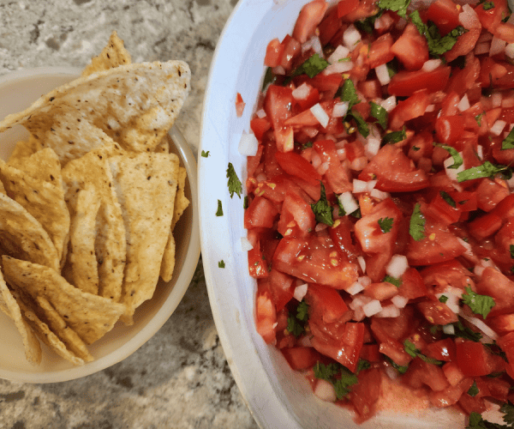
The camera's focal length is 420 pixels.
<question>Planning a pinch grasp on the diced tomato piece at pixel <411, 48>: how wide is it?</question>
<answer>1.4 centimeters.</answer>
<question>Please estimate the real-world length of the cilantro leaf at pixel <484, 172>, taking its longest visible dimension.</question>
<answer>2.0 centimeters.</answer>
<question>How far from the camera would you say the cilantro leaf at pixel <484, 172> is?</question>
<answer>15.5 centimeters.</answer>
